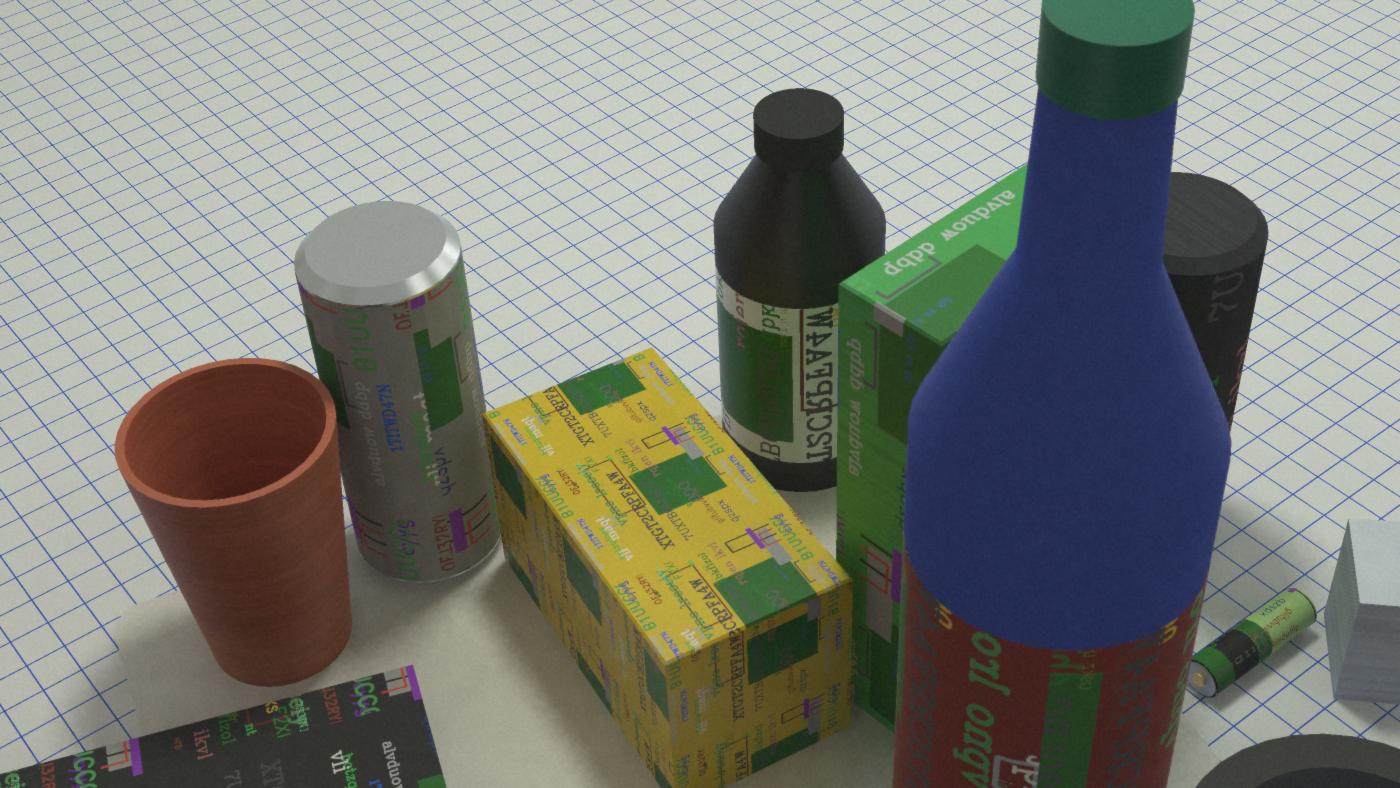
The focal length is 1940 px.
Estimate the camera's range to the can seen at (402, 386).
1: 24 in
2: 112 in
3: 41 in
4: 67 in

1

From where the camera is, is the bottle seen at (789, 286) the more distant one compared to the surface at (874, 131)?
1: Yes
2: No

2

Say the depth of the cup seen at (257, 542).
1: 24 in
2: 49 in

1

So how far is the can seen at (402, 386) from the bottle seen at (789, 286)?
1: 2 in
2: 11 in
3: 5 in
4: 25 in

3

Please compute the straight-line distance between the cup seen at (257, 542) and the surface at (1347, 685).
1: 9 in
2: 21 in
3: 14 in
4: 6 in

3

Of the surface at (57, 707) and the surface at (852, 66), which one is farther from the camera?
1: the surface at (852, 66)
2: the surface at (57, 707)

1

From this vantage point, how far off is the surface at (239, 423)?
1: 25 in
2: 41 in
3: 67 in

1

Along the viewing direction, how far away is the surface at (1347, 685)?
1: 25 in
2: 12 in
3: 50 in
4: 6 in

1

